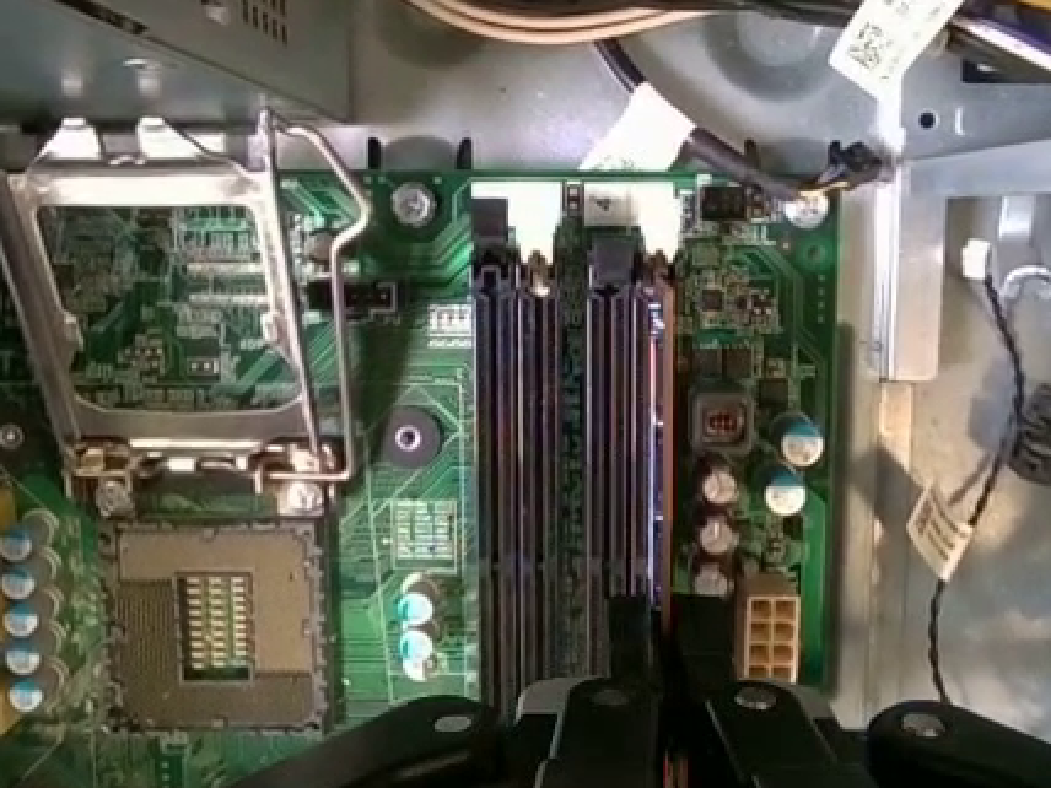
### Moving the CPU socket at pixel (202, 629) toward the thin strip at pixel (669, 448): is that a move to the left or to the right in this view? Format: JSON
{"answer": "right"}

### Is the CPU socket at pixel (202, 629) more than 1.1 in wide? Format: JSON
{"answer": true}

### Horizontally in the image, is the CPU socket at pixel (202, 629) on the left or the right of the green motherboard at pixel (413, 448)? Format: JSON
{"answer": "left"}

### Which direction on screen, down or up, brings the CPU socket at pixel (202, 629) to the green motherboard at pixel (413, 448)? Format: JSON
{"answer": "up"}

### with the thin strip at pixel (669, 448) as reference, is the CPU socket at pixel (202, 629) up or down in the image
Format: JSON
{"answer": "down"}

